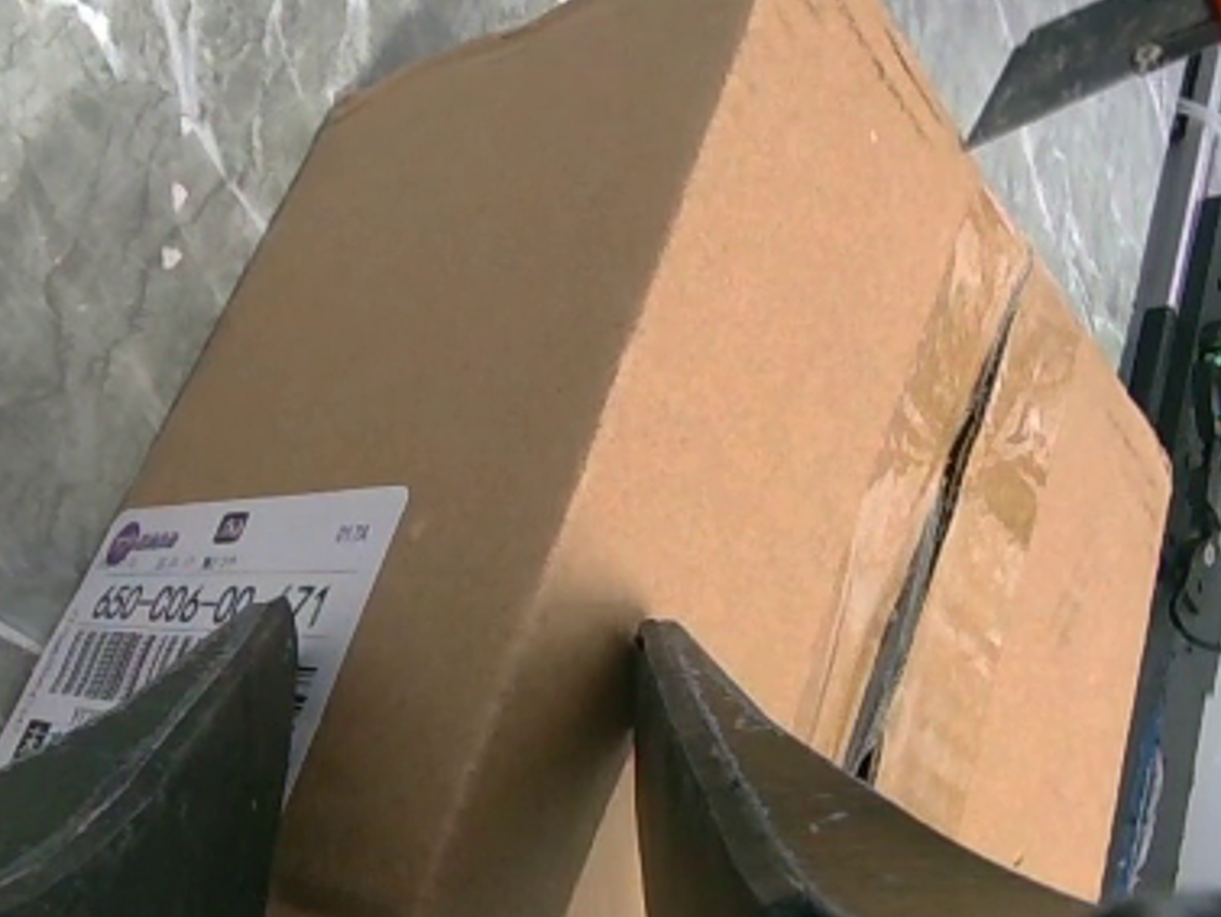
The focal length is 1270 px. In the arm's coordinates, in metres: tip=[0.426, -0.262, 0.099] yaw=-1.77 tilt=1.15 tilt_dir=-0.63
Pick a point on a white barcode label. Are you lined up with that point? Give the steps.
White barcode label: pixel (173, 575)
Going straight down, the gripper lands at: (460, 644)
Offset right in the picture ~ -0.007 m
Offset up in the picture ~ 0.009 m
Picture right, in the arm's axes = (cos(yaw), sin(yaw)) = (cos(-1.77), sin(-1.77)) = (-0.198, -0.980)
Picture up, in the arm's axes = (-sin(yaw), cos(yaw)) = (0.980, -0.198)
Move = offset right * picture right + offset up * picture up = -0.007 * (-0.198, -0.980) + 0.009 * (0.980, -0.198) = (0.010, 0.005) m
New position = tip + move = (0.426, -0.262) + (0.010, 0.005) = (0.436, -0.257) m
Distance to move = sqrt(0.010**2 + 0.005**2) = 0.011 m
Lined up (within 0.02 m)? 0.011 < 0.02, so yes
